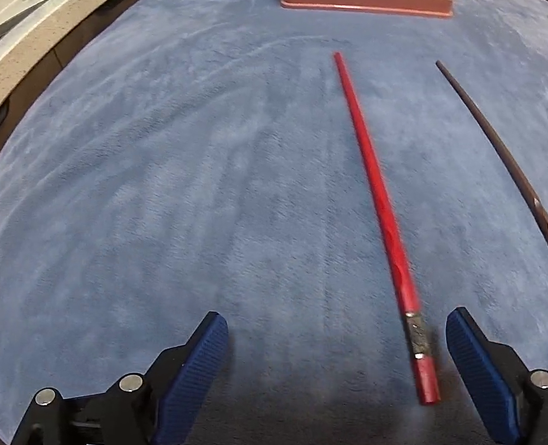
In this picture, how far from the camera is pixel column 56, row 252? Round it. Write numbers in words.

seventeen centimetres

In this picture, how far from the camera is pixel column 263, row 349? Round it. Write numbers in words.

thirteen centimetres

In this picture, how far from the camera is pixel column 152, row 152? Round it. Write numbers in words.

nineteen centimetres

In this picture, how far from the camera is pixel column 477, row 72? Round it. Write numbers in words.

twenty-two centimetres

